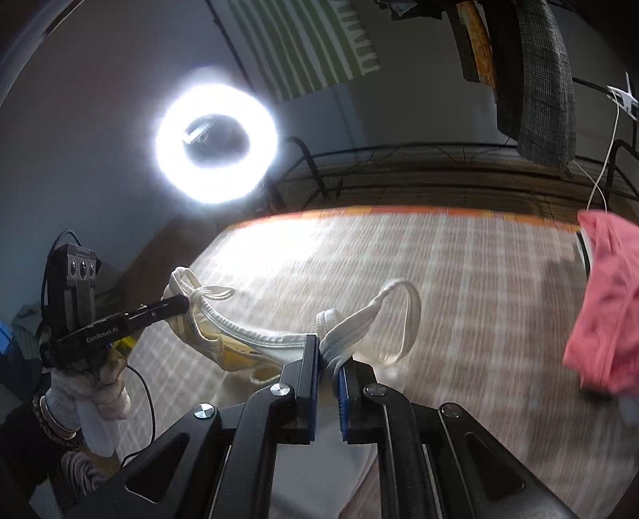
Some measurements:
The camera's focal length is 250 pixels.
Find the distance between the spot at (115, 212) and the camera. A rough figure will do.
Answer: 158 cm
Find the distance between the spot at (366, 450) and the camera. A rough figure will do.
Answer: 17 cm
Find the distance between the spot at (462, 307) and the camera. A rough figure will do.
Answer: 24 cm
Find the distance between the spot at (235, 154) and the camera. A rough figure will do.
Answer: 47 cm
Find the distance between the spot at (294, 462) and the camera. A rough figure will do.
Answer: 18 cm
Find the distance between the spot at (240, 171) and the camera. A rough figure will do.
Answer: 51 cm
